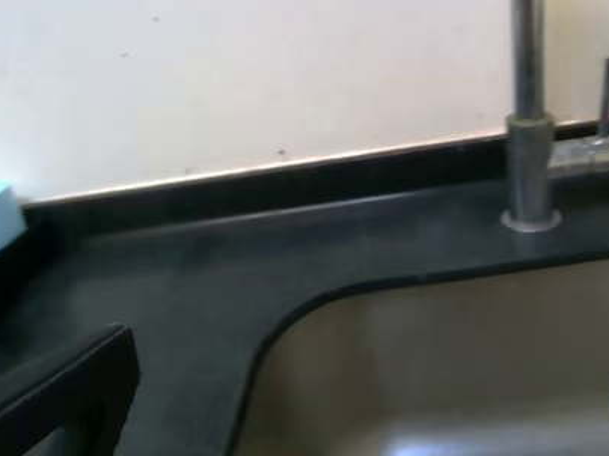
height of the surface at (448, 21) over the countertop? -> 6.1 inches.
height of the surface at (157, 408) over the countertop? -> 0.0 inches.
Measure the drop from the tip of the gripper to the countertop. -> 6.4 inches.
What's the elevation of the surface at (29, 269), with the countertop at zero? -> 0.0 inches.
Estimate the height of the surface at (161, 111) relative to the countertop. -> 4.6 inches.
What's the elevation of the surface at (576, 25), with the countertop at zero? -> 5.2 inches.
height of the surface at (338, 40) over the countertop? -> 6.0 inches.
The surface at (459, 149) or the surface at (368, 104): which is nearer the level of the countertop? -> The surface at (459, 149).
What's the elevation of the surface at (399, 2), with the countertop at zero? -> 6.9 inches.
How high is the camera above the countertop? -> 9.4 inches.
